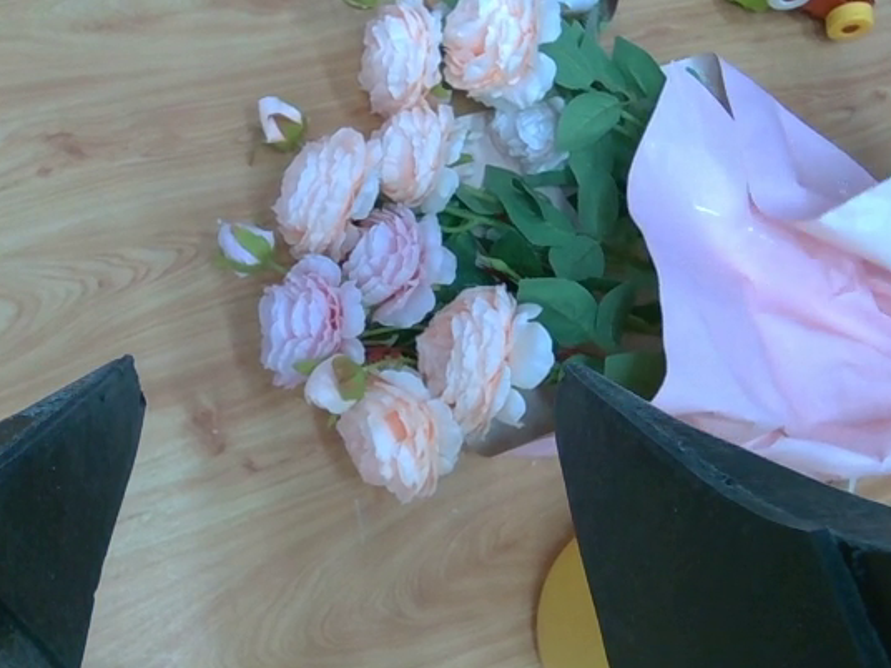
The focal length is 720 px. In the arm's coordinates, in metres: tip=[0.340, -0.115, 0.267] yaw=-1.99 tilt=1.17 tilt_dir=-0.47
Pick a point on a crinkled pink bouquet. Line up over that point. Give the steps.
Crinkled pink bouquet: at (451, 253)
Going straight down, the gripper lands at: (287, 452)
Gap right in the picture ≈ 0.079 m
Gap up in the picture ≈ 0.101 m
Picture right, in the arm's axes = (cos(yaw), sin(yaw)) = (cos(-1.99), sin(-1.99)) = (-0.407, -0.913)
Picture up, in the arm's axes = (-sin(yaw), cos(yaw)) = (0.913, -0.407)
Move = gap right × picture right + gap up × picture up = 0.079 × (-0.407, -0.913) + 0.101 × (0.913, -0.407) = (0.060, -0.113) m
Target = tip + move = (0.340, -0.115) + (0.060, -0.113) = (0.400, -0.228) m
Length of the move = √(0.060² + (-0.113)²) = 0.128 m
Already lined up (within 0.02 m)? 0.128 ≥ 0.02, so no
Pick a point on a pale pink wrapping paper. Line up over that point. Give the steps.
Pale pink wrapping paper: at (851, 286)
Going straight down, the gripper lands at: (287, 452)
Gap right in the picture ≈ 0.317 m
Gap up in the picture ≈ 0.096 m
Picture right, in the arm's axes = (cos(yaw), sin(yaw)) = (cos(-1.99), sin(-1.99)) = (-0.407, -0.913)
Picture up, in the arm's axes = (-sin(yaw), cos(yaw)) = (0.913, -0.407)
Move = gap right × picture right + gap up × picture up = 0.317 × (-0.407, -0.913) + 0.096 × (0.913, -0.407) = (-0.041, -0.328) m
Target = tip + move = (0.340, -0.115) + (-0.041, -0.328) = (0.299, -0.443) m
Length of the move = √((-0.041)² + (-0.328)²) = 0.331 m
Already lined up (within 0.02 m)? 0.331 ≥ 0.02, so no
